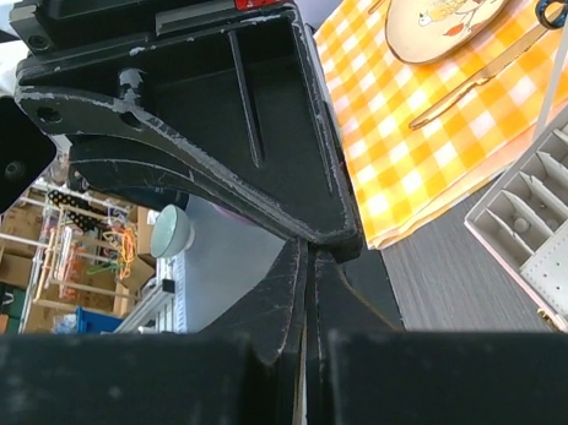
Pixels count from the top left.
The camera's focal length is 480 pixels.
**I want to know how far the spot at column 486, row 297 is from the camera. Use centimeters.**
44.8 centimeters.

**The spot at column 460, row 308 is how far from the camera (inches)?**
18.4 inches.

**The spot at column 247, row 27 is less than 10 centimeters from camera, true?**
Nope.

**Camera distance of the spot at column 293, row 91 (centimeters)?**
16.3 centimeters.

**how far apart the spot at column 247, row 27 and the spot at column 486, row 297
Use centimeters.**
38.1 centimeters.

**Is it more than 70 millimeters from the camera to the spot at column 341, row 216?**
Yep.

